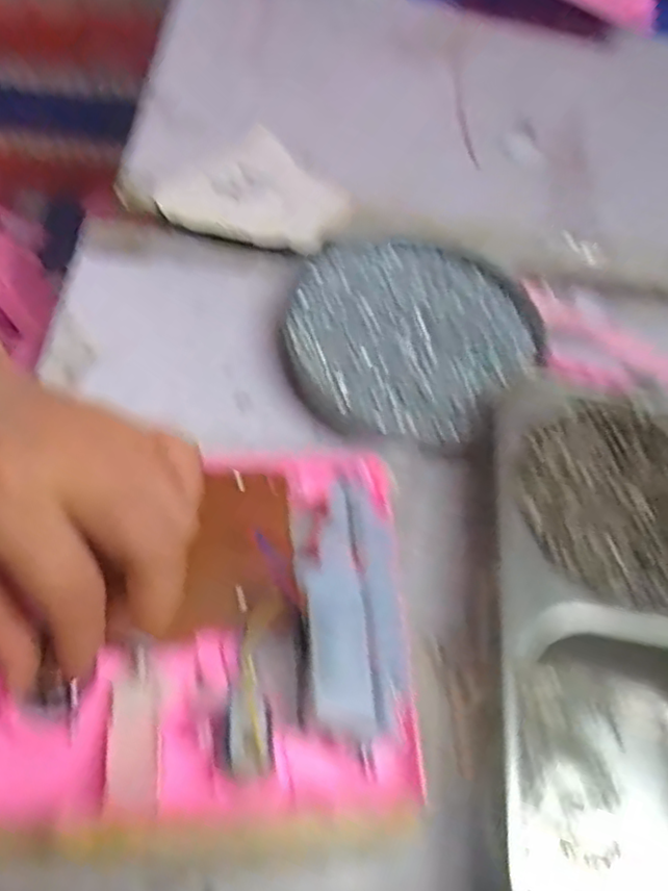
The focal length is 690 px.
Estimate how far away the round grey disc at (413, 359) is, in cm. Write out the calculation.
Opposite edges: (280, 342), (545, 342)
Actual span ≈ 14.5 cm
Span in the image = 545 − 280 = 265 px
Distance = focal length × actual span / span in the image = 690 × 14.5 / 265 = 37.8 cm
